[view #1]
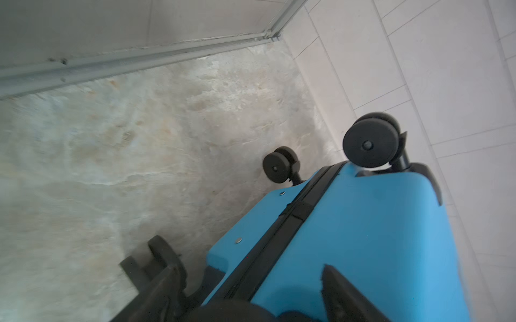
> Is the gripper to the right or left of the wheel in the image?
Left.
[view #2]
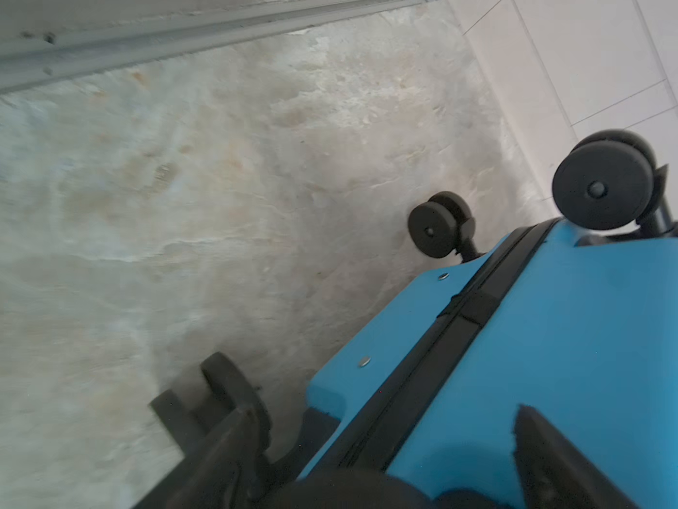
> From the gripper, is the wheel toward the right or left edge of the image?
Right.
